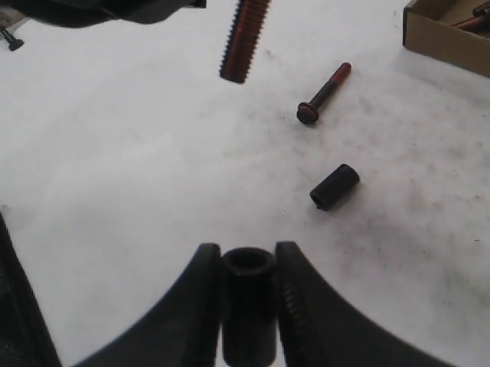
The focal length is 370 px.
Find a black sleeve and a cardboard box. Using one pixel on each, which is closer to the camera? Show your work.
Black sleeve: pixel (249, 302), depth: about 10.5 cm
Cardboard box: pixel (444, 39), depth: about 31.0 cm
Depths: 10.5 < 31.0
Closer: black sleeve
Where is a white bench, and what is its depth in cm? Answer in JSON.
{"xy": [115, 176], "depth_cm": 35.8}
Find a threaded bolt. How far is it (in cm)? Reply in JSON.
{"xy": [245, 39], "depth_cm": 11.6}
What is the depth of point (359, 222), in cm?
26.5
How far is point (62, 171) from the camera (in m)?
0.38
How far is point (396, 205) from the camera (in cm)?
26.5
